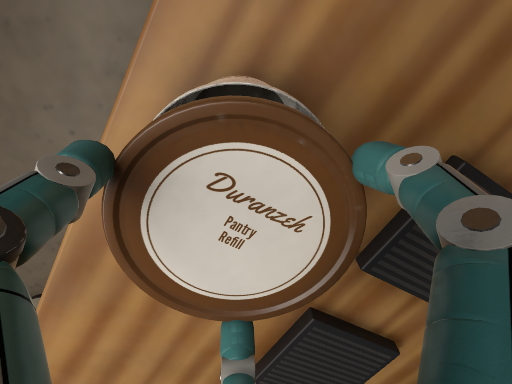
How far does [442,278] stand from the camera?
0.203 ft

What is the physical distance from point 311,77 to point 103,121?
43.48 inches

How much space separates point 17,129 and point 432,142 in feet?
4.55

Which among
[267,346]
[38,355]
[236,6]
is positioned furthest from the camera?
[267,346]

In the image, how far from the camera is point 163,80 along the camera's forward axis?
0.23 m

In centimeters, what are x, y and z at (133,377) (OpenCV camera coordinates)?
(-16.9, 25.6, 40.9)

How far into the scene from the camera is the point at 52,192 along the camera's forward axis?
0.265 ft

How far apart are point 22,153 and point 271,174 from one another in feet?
4.64

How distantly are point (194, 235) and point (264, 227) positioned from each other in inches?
1.24

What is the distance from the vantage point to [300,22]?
8.62 inches

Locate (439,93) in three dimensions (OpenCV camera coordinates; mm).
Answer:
(153, -82, 248)

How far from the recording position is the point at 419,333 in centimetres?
39.3

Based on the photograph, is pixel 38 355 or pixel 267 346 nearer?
pixel 38 355

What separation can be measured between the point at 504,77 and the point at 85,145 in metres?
0.31

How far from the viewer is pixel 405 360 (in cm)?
42.0

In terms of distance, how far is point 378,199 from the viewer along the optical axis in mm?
293

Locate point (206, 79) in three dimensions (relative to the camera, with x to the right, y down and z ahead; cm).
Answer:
(-3.9, -8.9, 23.4)

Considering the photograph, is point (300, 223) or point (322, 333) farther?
point (322, 333)

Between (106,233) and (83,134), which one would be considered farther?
(83,134)

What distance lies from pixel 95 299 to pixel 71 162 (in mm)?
303

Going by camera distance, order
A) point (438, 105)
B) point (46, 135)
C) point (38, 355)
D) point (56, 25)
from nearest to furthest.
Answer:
point (38, 355) < point (438, 105) < point (56, 25) < point (46, 135)

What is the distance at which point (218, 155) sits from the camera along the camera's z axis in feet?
0.38

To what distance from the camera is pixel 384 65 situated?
23.5 cm
